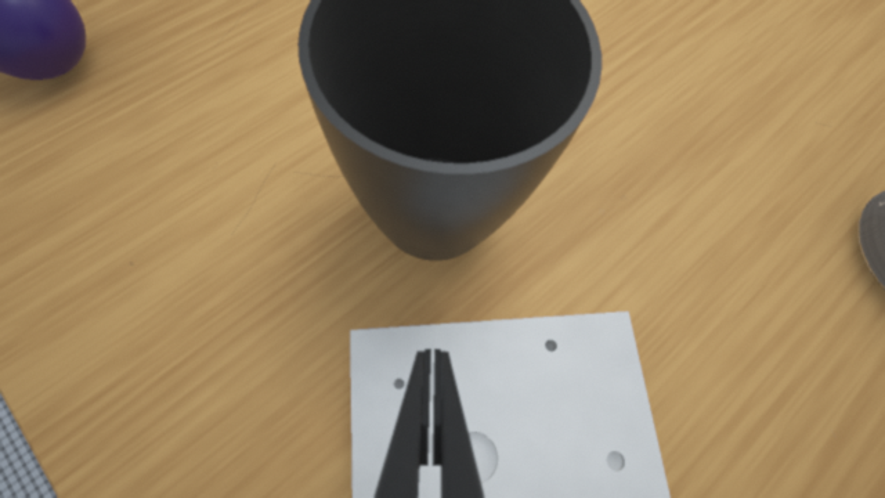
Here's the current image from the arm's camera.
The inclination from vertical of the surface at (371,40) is 5°.
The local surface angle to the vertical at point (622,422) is 90°.
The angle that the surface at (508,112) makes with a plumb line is 9°.
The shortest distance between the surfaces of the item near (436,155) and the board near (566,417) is 0.033m.
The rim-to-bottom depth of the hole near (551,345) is 0.007m.
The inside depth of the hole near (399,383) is 0.006m.
